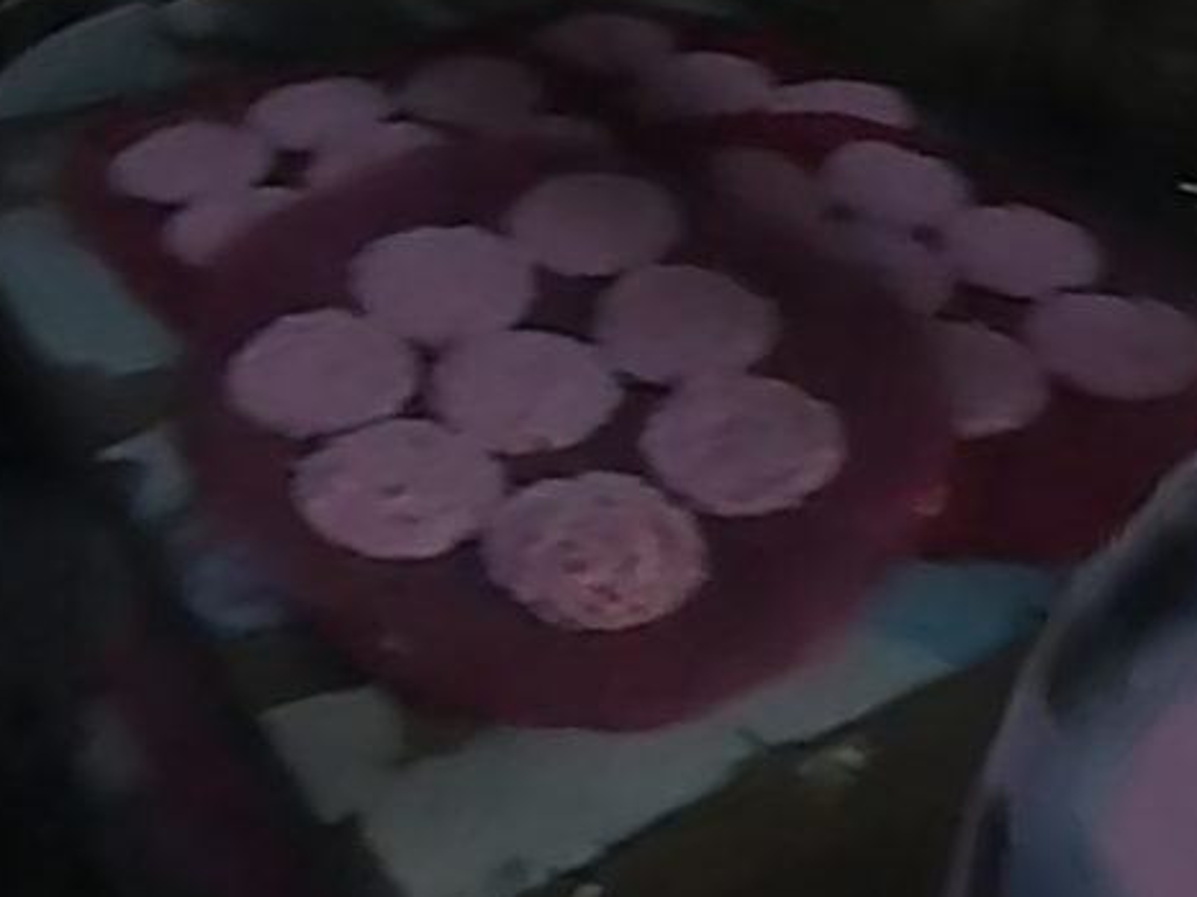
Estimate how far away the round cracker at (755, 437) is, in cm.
67.6
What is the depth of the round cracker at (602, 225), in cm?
81.2
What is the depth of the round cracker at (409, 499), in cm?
65.7
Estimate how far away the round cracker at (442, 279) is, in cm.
77.6
